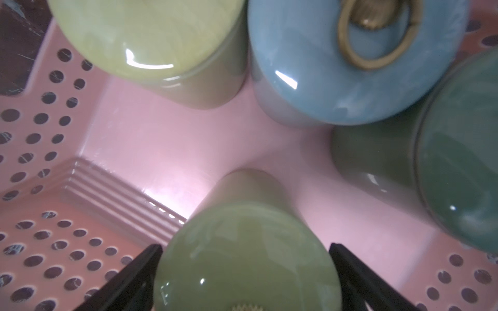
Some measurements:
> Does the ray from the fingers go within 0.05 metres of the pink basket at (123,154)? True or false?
False.
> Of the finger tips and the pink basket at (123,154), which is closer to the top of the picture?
The pink basket at (123,154).
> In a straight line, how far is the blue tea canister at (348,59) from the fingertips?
0.094 metres.
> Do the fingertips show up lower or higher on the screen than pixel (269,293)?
Higher.
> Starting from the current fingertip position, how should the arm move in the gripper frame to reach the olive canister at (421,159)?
Right by 0.069 metres / up by 0.055 metres / back by 0.002 metres.
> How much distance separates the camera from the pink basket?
0.159 metres.
